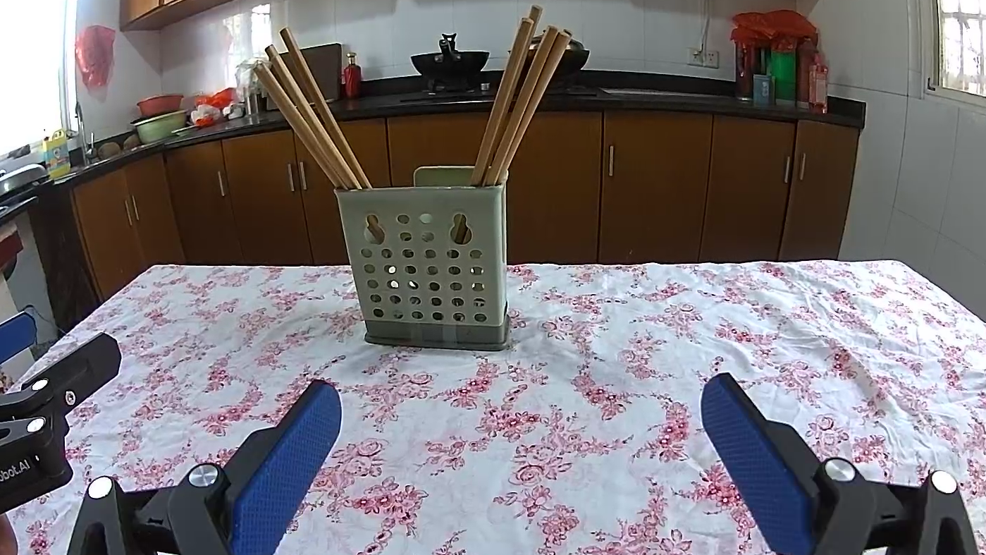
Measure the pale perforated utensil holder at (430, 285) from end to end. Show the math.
Physical span ≈ 15.6 cm
Edges: (420, 168), (425, 346)
Apparent span = √((425 - 420)² + (346 - 168)²) = 178 px
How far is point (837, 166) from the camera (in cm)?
146.5
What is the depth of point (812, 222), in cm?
156.6
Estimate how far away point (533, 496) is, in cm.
22.8
